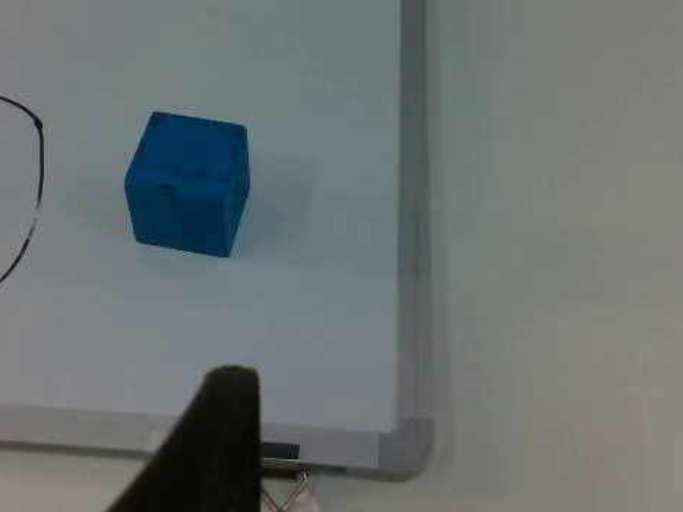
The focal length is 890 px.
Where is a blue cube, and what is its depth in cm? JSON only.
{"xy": [187, 182], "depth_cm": 42.5}
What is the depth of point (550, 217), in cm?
48.4
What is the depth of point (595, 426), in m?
0.406
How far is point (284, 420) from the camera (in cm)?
40.4
